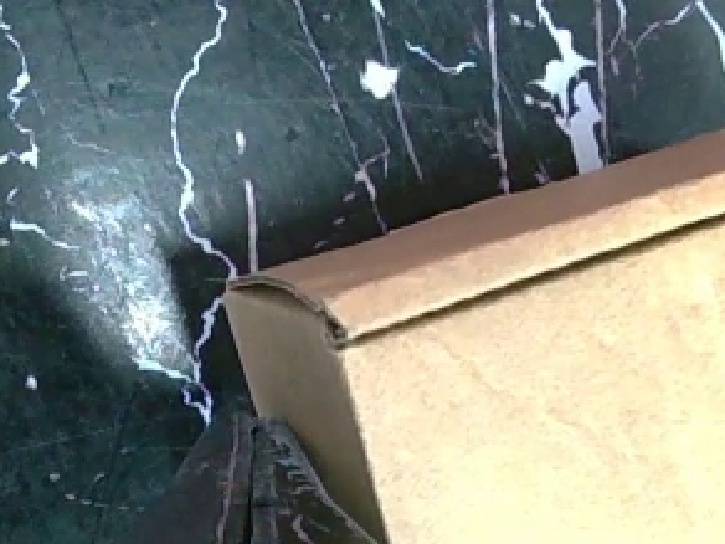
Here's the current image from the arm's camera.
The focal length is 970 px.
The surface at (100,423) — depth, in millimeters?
about 149 mm
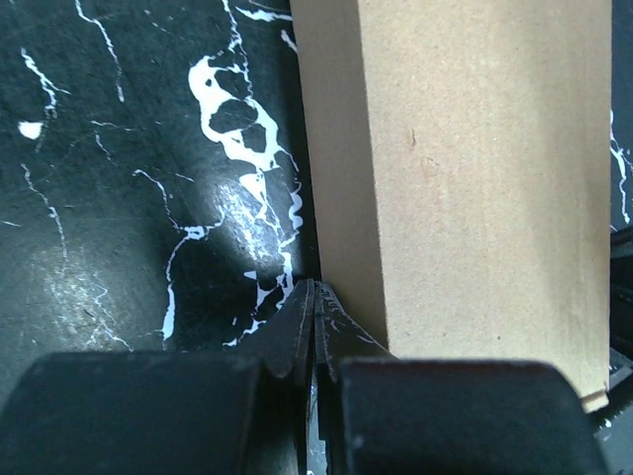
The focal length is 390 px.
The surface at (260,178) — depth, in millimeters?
about 143 mm
